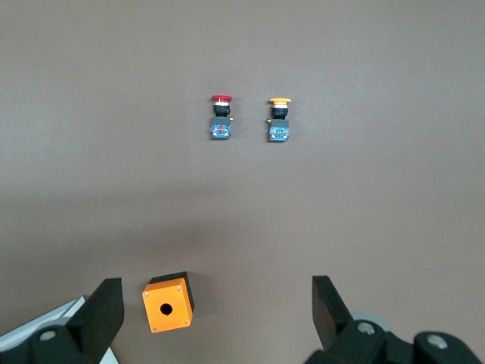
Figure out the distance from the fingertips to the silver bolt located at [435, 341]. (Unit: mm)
The silver bolt located at [435, 341] sits 98 millimeters from the gripper's fingertips.
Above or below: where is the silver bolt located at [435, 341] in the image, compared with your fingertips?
In the image, the silver bolt located at [435, 341] is below the fingertips.
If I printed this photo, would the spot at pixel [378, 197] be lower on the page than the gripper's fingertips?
No.
